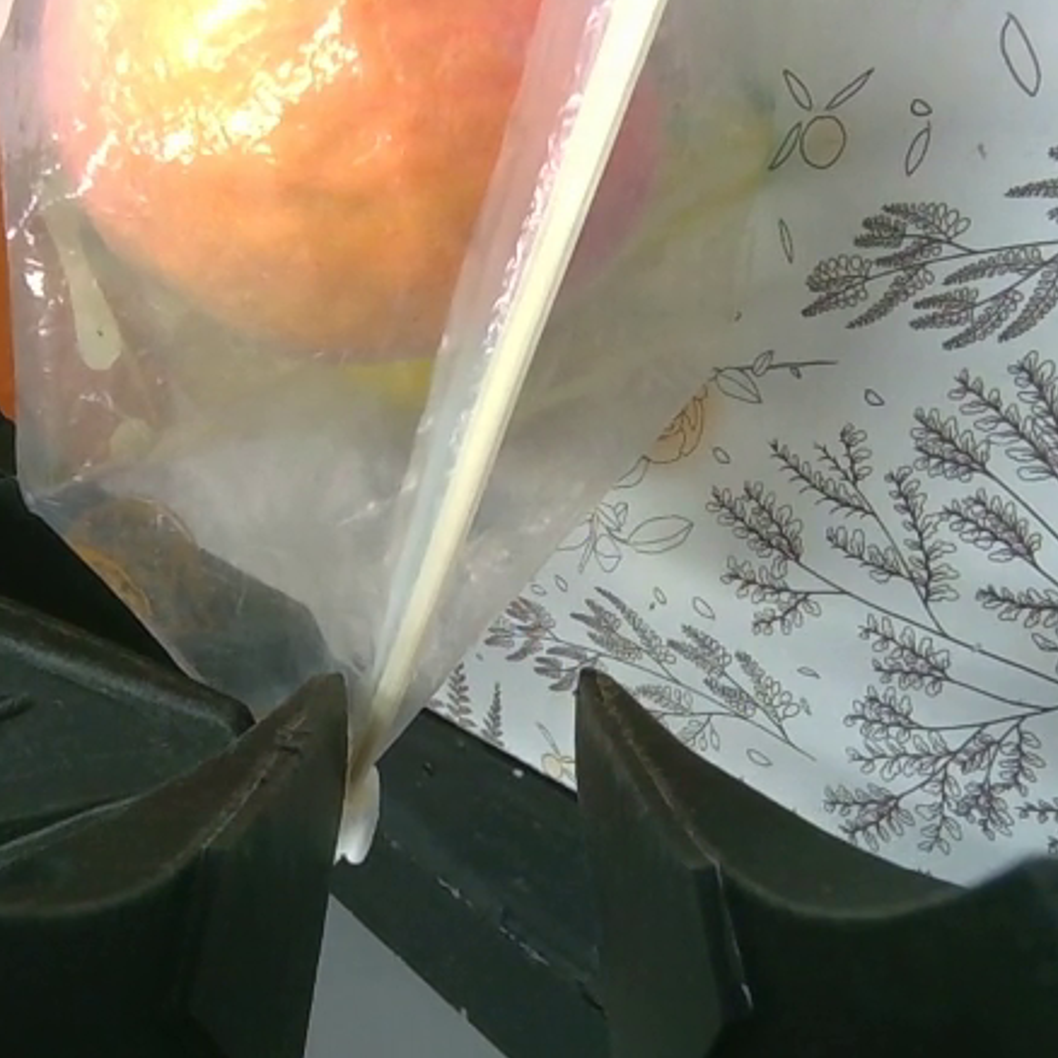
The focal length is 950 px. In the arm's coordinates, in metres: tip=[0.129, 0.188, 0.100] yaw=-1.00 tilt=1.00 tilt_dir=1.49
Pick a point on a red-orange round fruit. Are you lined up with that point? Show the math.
Red-orange round fruit: at (283, 143)
Where the gripper would land, going straight down: (460, 693)
Error right in the image ~ -0.005 m
Error up in the image ~ 0.078 m
Image right, in the arm's axes = (cos(yaw), sin(yaw)) = (cos(-1.00), sin(-1.00)) = (0.540, -0.841)
Image up, in the arm's axes = (-sin(yaw), cos(yaw)) = (0.841, 0.540)
Move = error right * image right + error up * image up = -0.005 * (0.540, -0.841) + 0.078 * (0.841, 0.540) = (0.063, 0.046) m
Goal = tip + move = (0.129, 0.188) + (0.063, 0.046) = (0.192, 0.234) m
Length of the move = sqrt(0.063**2 + 0.046**2) = 0.078 m
Lined up (within 0.02 m)? 0.078 >= 0.02, so no
